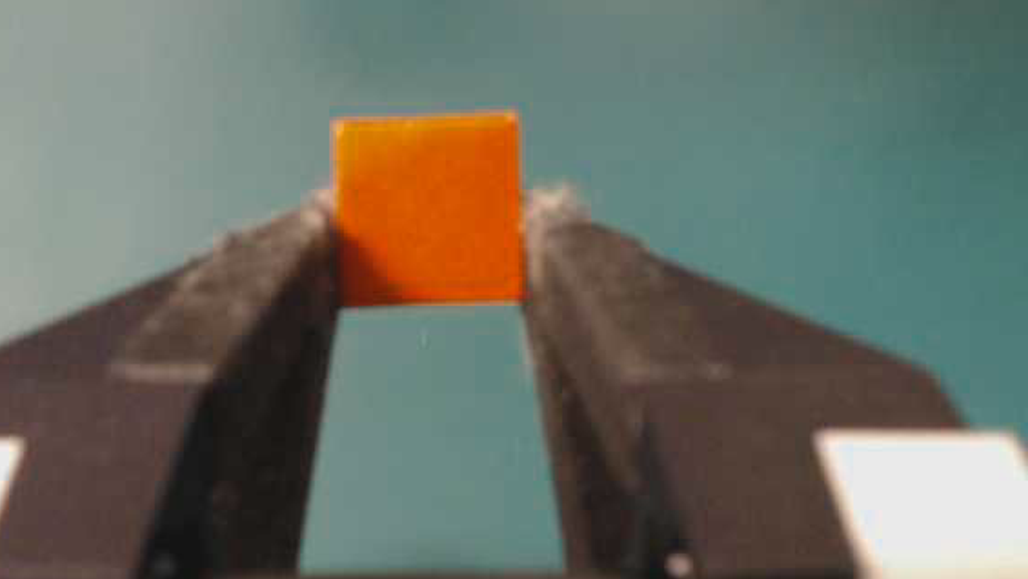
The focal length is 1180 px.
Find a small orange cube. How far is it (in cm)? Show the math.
Pixel: (428, 186)
Endpoints: (424, 117), (432, 301)
Size in pixels = √((432 - 424)² + (301 - 117)²) = 184 px
Actual size ≈ 2.4 cm
Distance = focal length × actual size / size in pixels = 1180 × 2.4 / 184 = 15.4 cm
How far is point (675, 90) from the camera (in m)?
0.36
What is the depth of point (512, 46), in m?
0.37
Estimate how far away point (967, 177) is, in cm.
35.3
